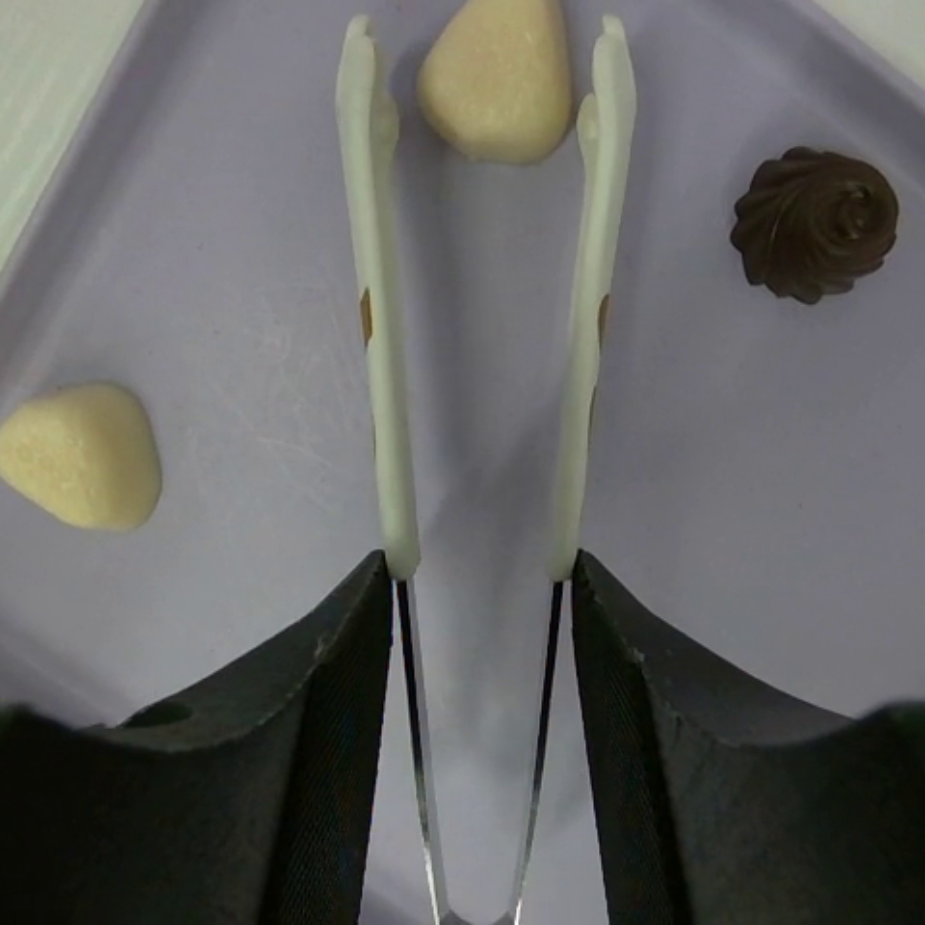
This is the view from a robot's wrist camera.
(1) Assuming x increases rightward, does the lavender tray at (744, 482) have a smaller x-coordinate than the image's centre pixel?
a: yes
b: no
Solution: b
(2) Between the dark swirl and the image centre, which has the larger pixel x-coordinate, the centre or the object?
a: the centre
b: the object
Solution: b
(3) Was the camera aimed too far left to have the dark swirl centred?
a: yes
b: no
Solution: a
